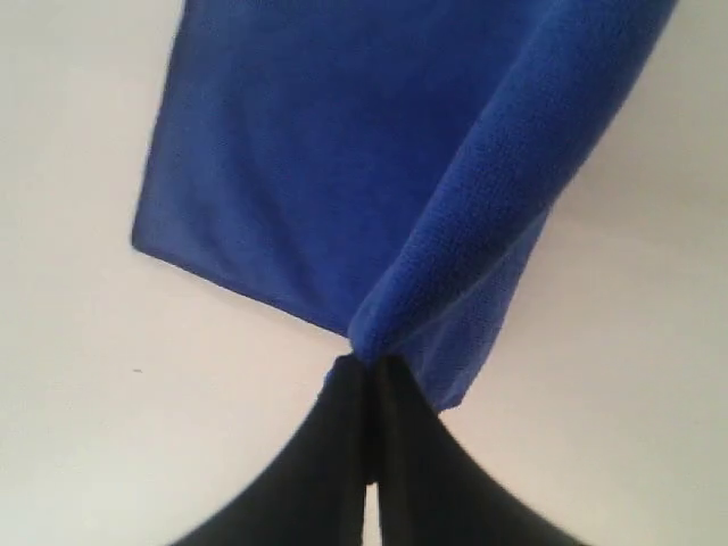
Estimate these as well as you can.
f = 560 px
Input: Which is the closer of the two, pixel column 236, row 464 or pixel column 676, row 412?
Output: pixel column 676, row 412
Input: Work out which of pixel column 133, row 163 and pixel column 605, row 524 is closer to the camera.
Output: pixel column 605, row 524
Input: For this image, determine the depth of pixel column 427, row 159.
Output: 26.9 centimetres
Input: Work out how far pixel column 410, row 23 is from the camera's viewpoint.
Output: 27.1 centimetres
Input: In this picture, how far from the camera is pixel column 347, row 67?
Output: 28.5 centimetres
